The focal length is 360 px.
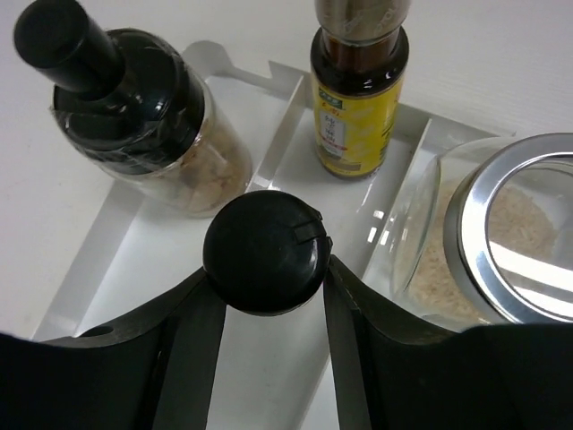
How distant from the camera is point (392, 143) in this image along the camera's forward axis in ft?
0.754

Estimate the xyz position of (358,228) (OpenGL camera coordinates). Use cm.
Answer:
(4.4, -0.7, -22.2)

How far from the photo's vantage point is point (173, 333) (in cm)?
7.9

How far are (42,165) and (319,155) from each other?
21.2 centimetres

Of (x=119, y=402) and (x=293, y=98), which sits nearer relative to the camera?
(x=119, y=402)

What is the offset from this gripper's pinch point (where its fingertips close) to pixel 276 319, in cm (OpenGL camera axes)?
(-0.2, -4.4, -7.0)

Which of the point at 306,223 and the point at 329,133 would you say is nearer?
the point at 306,223

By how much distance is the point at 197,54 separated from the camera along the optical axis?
0.773 ft

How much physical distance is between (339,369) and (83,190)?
9.28 inches

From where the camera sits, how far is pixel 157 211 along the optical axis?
24.4 cm

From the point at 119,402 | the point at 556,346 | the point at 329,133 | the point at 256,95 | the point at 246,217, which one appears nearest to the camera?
the point at 556,346

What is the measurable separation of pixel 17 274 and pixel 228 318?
0.162 m

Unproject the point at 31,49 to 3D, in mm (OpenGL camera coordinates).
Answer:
(-78, 51, -106)

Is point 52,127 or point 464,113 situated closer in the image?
point 464,113

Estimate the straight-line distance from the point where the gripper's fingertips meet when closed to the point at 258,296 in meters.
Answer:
0.037

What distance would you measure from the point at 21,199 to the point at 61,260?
0.061 m

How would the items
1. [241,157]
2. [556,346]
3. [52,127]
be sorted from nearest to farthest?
1. [556,346]
2. [241,157]
3. [52,127]

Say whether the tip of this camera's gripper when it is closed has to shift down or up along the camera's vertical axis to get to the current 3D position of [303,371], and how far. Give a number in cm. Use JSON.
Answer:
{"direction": "down", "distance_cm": 7.2}

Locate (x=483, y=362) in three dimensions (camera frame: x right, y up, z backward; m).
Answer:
(0.018, -0.014, -0.033)

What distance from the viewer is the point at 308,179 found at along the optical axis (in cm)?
23.4

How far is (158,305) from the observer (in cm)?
9.3

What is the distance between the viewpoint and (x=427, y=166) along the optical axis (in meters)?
0.220

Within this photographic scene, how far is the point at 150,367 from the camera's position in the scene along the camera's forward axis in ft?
0.220

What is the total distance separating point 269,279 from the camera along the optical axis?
0.113 meters

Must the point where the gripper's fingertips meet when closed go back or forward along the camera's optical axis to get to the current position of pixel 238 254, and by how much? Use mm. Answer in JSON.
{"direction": "back", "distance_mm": 35}

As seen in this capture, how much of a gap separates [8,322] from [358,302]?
0.880ft

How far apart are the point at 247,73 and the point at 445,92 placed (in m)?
0.135
